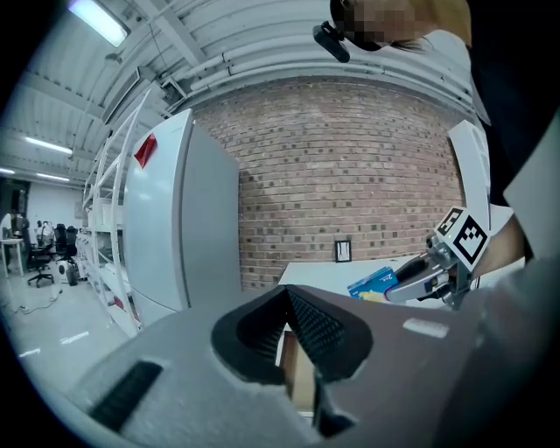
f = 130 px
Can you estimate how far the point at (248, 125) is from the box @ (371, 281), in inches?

Best guess: 52.8 in.

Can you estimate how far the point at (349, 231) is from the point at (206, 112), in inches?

Best guess: 73.7 in.

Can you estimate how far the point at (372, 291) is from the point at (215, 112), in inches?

Best guess: 71.0 in.

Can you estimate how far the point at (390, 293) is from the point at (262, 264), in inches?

Best guess: 34.6 in.

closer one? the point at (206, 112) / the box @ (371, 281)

The closer one is the box @ (371, 281).

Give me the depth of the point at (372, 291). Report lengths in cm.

It's about 18.7 cm away.

